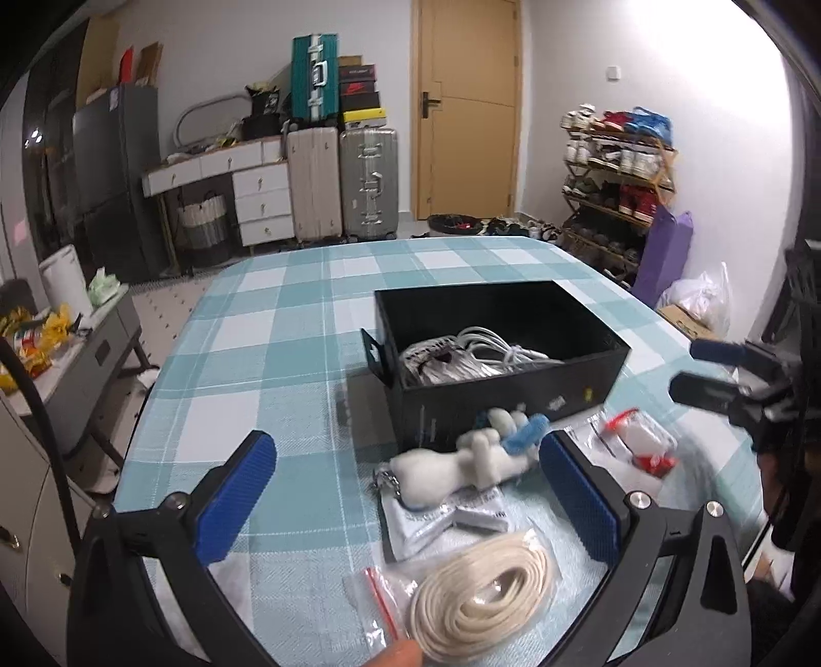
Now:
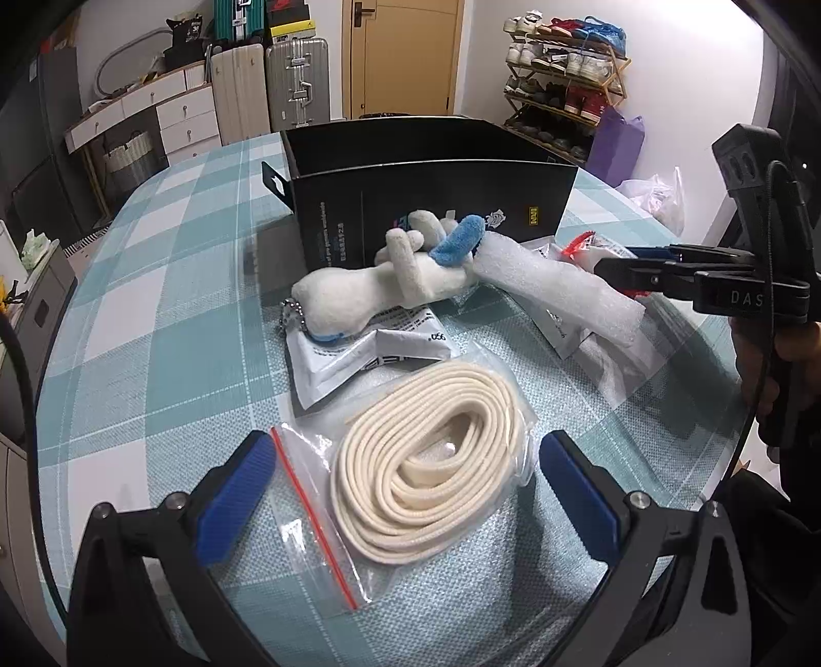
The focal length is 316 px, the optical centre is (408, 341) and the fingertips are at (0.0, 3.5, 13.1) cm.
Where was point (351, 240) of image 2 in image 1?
[440, 427]
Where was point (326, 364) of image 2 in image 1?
[416, 530]
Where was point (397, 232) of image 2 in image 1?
[480, 437]
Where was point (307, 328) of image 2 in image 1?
[401, 498]
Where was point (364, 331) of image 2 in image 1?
[445, 502]
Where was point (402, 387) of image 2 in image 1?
[469, 552]
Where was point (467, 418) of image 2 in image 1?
[512, 574]
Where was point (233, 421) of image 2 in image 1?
[333, 556]
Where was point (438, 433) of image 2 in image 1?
[491, 584]
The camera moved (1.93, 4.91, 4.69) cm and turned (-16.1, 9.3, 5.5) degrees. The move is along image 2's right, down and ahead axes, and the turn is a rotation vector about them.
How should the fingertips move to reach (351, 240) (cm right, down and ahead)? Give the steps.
Same point in image 1: (440, 427)
Lens distortion: too large to triangulate
Depth: about 15.3 cm
Right of the camera: about -2.9 cm
Down from the camera: about -5.1 cm
From the fingertips = (right, down, depth) - fingertips = (-2.9, -5.1, 15.3) - (0.0, 3.5, 13.1) = (-2.9, -8.6, 2.2) cm
Between the fingers? no
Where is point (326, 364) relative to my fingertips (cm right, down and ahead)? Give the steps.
Same point in image 1: (416, 530)
Lens distortion: too large to triangulate
Depth: about 12.6 cm
Right of the camera = (x - centre x) * depth / focal length = (326 - 408) * 12.6 / 316 = -3.3 cm
Down from the camera = (y - centre y) * depth / focal length = (364 - 341) * 12.6 / 316 = 0.9 cm
From the fingertips = (right, down, depth) - fingertips = (-3.3, 0.9, 12.6) - (0.0, 3.5, 13.1) = (-3.3, -2.6, -0.5) cm
Between the fingers? no
